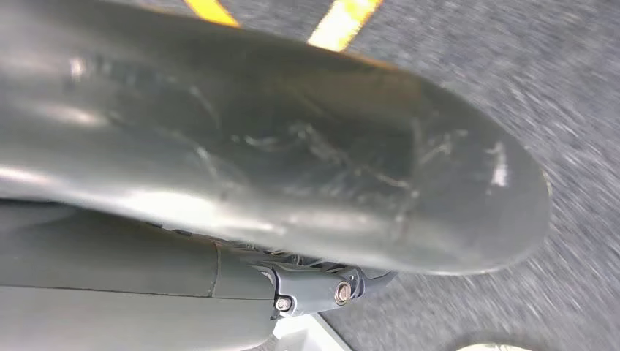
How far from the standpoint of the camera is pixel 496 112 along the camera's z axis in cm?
65.5

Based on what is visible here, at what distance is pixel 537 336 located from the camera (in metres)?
0.768
